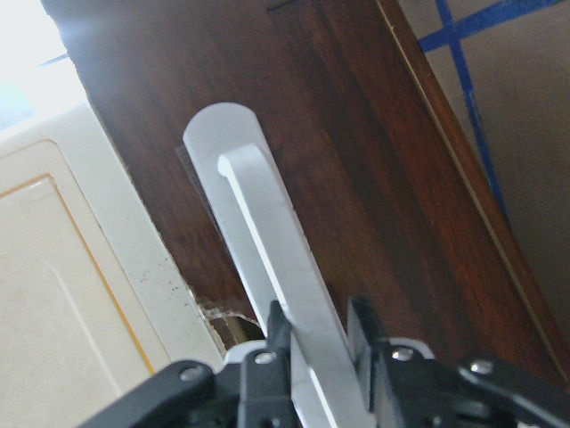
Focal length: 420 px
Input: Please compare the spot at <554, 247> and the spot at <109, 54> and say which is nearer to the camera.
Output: spot at <109, 54>
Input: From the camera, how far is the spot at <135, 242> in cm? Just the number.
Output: 25
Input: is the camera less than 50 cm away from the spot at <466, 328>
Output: Yes
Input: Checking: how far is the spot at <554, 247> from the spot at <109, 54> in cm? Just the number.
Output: 28
